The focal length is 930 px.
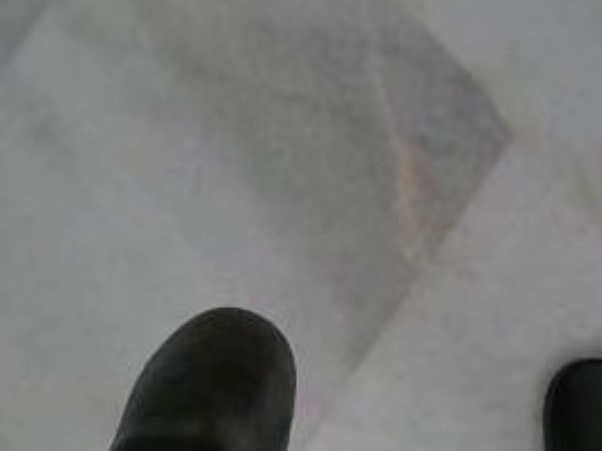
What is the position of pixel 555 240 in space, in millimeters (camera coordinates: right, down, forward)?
(175, 10, 632)

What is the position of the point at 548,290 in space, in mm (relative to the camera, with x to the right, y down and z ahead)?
(170, 45, 630)

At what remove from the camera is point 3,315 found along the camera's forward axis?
69.3 cm

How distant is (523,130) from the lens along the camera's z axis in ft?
2.106

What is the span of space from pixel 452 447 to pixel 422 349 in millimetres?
72

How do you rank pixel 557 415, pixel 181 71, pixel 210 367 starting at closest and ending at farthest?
1. pixel 210 367
2. pixel 557 415
3. pixel 181 71

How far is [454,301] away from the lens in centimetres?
63.9

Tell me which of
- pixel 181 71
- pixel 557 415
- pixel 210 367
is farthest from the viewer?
pixel 181 71

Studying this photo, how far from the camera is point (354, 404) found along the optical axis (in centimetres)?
64.4

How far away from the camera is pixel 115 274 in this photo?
2.237ft

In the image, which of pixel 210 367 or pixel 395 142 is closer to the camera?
pixel 210 367

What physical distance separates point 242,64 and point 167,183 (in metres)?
0.098

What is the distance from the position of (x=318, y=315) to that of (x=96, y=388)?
169 millimetres

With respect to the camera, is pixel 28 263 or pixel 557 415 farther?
pixel 28 263

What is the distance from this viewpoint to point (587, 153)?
63.4cm

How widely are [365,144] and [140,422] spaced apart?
58.4 cm

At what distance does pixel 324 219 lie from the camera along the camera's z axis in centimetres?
65.9

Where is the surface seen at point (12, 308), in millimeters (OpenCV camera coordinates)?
(-206, 62, 693)

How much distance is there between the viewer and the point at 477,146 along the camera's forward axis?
646mm

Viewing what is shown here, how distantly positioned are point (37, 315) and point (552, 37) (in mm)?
413

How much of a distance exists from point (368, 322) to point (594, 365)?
0.520ft

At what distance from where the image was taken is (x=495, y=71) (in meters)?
0.649

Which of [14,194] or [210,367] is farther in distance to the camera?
[14,194]
